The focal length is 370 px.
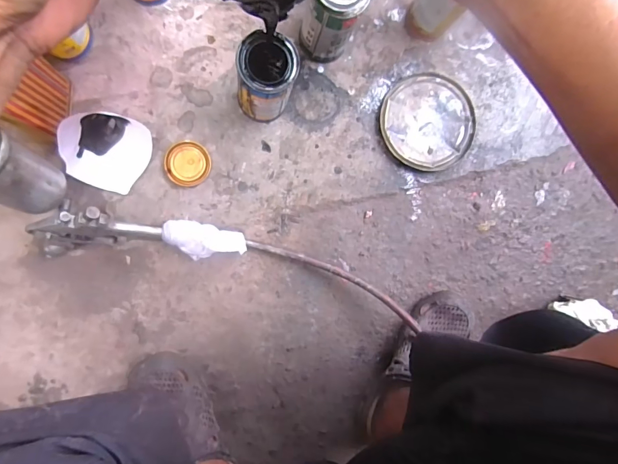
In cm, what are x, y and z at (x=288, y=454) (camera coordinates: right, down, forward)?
(-3.3, 36.0, 59.6)

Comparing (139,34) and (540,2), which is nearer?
(540,2)

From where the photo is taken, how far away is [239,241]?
541 millimetres

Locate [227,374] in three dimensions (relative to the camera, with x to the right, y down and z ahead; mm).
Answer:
(-127, 222, 574)

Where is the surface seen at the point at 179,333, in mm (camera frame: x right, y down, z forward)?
(-199, 156, 565)

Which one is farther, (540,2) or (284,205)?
(284,205)

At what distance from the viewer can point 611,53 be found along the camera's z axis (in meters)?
0.20

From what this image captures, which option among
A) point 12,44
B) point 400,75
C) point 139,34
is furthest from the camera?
point 400,75

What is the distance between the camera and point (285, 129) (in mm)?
566

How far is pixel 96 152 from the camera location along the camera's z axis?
0.53 m

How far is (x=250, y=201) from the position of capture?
1.837 ft

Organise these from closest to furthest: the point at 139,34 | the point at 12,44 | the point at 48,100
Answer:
the point at 12,44 < the point at 48,100 < the point at 139,34

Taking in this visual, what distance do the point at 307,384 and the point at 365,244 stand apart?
9.59 inches

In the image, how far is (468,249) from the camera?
0.62 m

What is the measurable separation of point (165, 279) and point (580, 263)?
701 millimetres

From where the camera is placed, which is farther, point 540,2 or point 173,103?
point 173,103

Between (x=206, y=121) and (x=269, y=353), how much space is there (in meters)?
0.37

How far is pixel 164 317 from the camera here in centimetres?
56.0

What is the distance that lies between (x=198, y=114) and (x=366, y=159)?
10.46 inches

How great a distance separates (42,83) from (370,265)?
522mm

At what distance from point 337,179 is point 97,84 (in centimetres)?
38.2

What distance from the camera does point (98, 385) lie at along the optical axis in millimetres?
554

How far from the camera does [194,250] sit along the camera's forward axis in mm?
524
